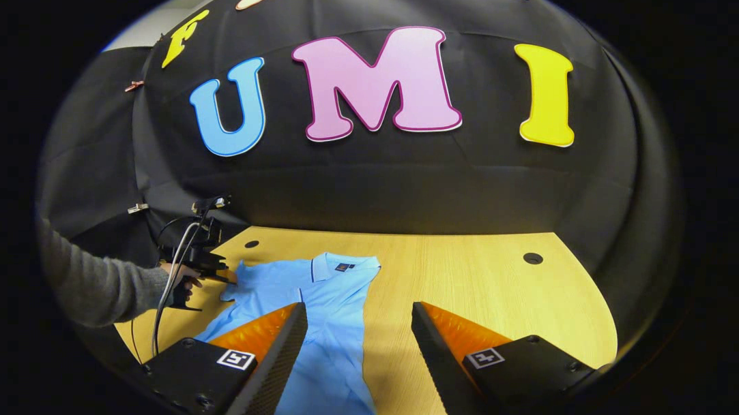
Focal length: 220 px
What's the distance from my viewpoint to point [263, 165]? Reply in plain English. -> 603 mm.
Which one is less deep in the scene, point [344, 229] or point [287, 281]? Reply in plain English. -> The closer one is point [287, 281].
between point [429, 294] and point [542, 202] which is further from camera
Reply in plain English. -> Point [542, 202] is deeper.
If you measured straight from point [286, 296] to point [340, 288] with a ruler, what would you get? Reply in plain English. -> Just about 119 mm.
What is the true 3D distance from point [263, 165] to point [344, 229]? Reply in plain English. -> Roughly 340 mm in a straight line.
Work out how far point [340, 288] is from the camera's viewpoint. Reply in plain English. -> About 430 mm from the camera.
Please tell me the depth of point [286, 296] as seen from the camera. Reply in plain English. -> The camera is 411 mm from point [286, 296].
